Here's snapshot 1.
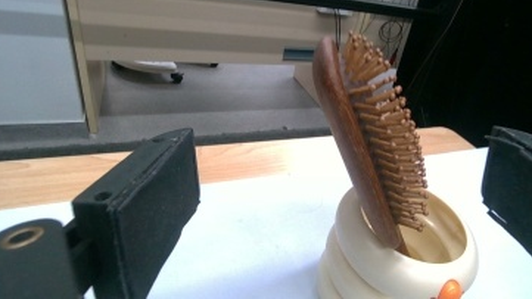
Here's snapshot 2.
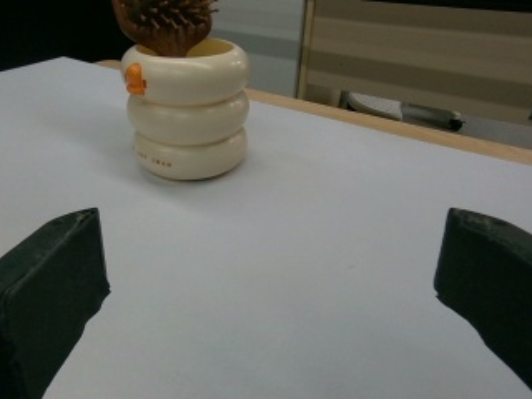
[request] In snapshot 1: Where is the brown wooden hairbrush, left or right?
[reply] Right
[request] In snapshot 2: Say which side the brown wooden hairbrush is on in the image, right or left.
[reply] Left
